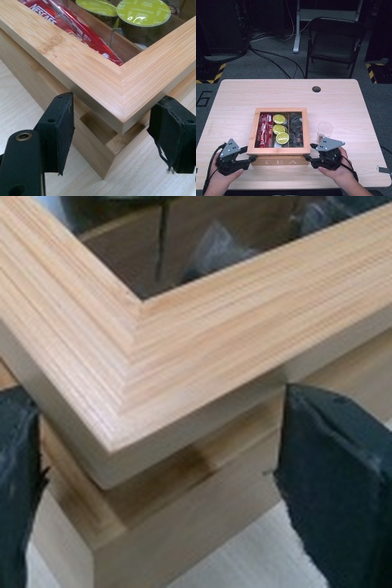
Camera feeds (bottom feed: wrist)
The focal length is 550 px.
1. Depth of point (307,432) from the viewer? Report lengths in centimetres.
8.9 centimetres.
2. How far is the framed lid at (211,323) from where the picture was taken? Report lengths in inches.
About 3.7 inches from the camera.
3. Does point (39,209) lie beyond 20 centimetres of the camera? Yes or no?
no
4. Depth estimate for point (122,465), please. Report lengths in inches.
It's roughly 3.1 inches from the lens.
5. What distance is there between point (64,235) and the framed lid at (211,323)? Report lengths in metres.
0.034 metres or so.
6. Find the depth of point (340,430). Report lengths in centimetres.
Its depth is about 8.3 centimetres.
